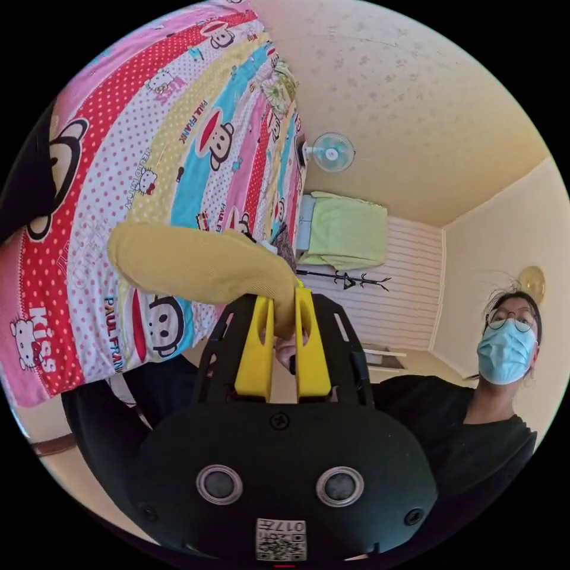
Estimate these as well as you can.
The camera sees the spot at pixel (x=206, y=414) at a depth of 1.8 inches.
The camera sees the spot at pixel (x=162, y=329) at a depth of 11.5 inches.
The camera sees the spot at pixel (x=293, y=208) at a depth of 42.7 inches.
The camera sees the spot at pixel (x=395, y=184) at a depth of 53.1 inches.
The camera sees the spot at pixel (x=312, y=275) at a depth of 88.7 inches.
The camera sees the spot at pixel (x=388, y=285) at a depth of 80.7 inches.
